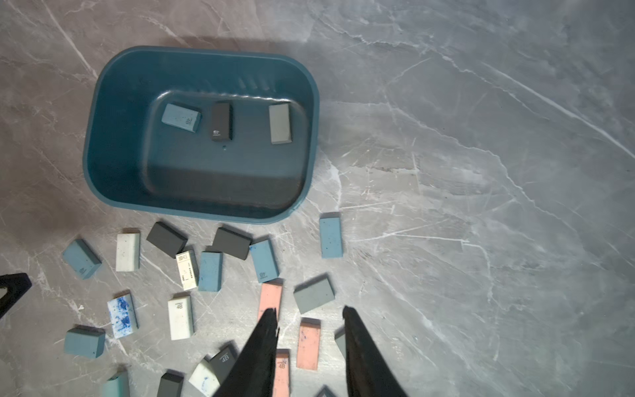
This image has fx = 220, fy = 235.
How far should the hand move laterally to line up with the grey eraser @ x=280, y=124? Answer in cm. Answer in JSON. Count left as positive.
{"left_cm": 4.0}
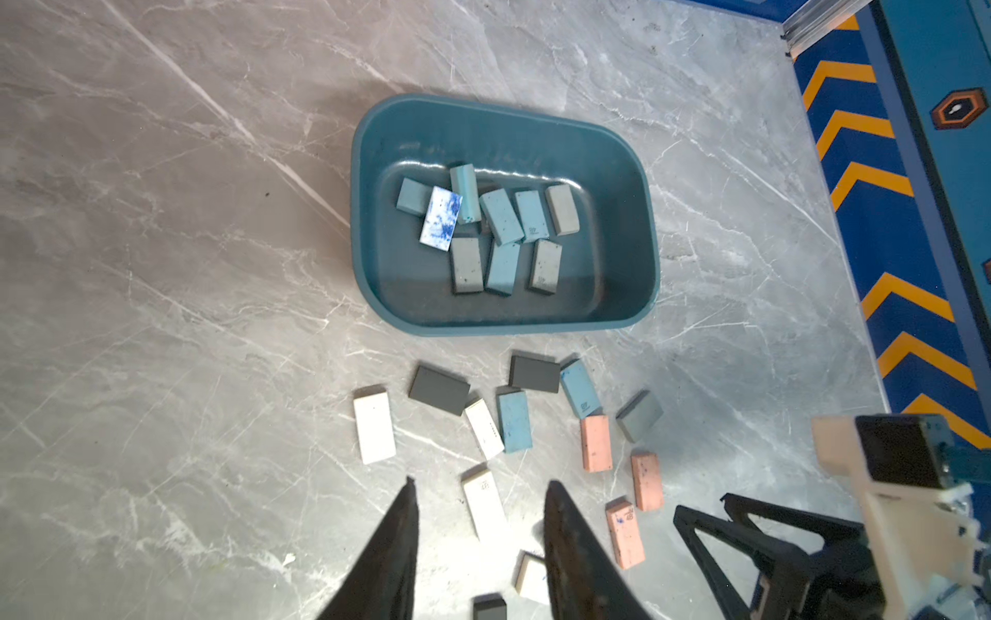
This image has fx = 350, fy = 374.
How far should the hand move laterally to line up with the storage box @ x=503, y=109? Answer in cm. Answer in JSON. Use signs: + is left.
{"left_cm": -1.5}
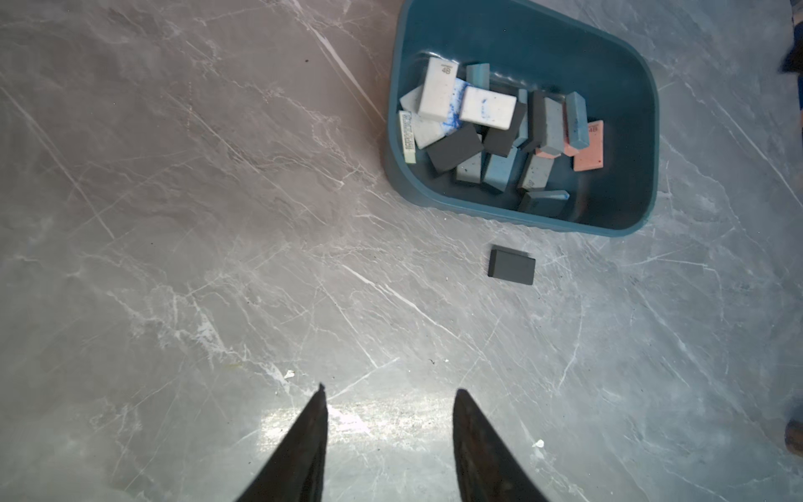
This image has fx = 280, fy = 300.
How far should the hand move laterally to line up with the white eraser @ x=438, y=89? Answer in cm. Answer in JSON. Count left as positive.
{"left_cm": -3.8}
